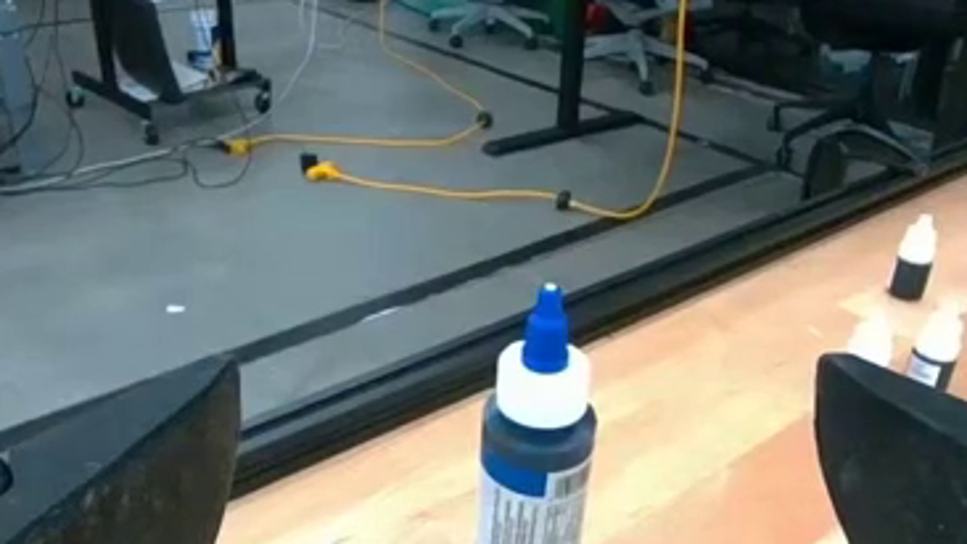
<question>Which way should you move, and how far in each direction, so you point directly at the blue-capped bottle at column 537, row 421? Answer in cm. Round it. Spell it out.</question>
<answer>right one centimetre, down seven centimetres</answer>
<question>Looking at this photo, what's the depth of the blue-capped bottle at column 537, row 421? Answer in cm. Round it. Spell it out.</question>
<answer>twenty-four centimetres</answer>
